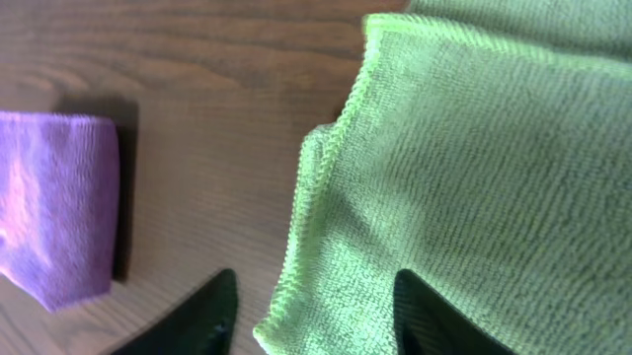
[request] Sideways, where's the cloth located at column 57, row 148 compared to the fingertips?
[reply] Left: 16.2 centimetres
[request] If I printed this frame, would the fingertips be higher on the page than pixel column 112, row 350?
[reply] Yes
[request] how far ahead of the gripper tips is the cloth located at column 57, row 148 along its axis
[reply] 11.6 centimetres
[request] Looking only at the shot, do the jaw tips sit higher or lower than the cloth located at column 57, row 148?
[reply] Lower
